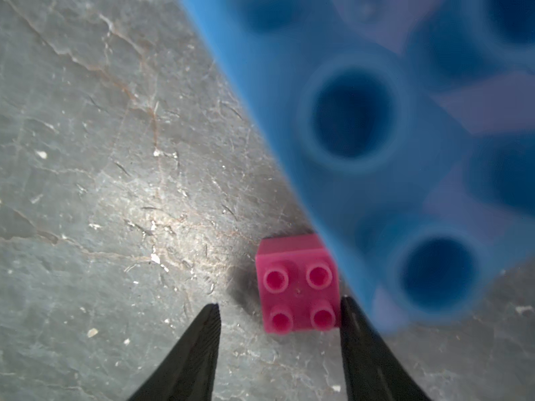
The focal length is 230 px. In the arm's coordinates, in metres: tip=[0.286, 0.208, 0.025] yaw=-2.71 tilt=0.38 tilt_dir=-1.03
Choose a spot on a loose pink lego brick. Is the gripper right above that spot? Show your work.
Loose pink lego brick: at (297, 283)
Going straight down, the gripper lands at: (275, 322)
Offset right in the picture ~ 0.009 m
Offset up in the picture ~ 0.019 m
Picture right, in the arm's axes = (cos(yaw), sin(yaw)) = (cos(-2.71), sin(-2.71)) = (-0.908, -0.418)
Picture up, in the arm's axes = (-sin(yaw), cos(yaw)) = (0.418, -0.908)
Move = offset right * picture right + offset up * picture up = 0.009 * (-0.908, -0.418) + 0.019 * (0.418, -0.908) = (0.000, -0.021) m
Goal = tip + move = (0.286, 0.208) + (0.000, -0.021) = (0.286, 0.187) m
Distance to move = sqrt(0.000**2 + (-0.021)**2) = 0.021 m
Lined up (within 0.02 m)? 0.021 >= 0.02, so no
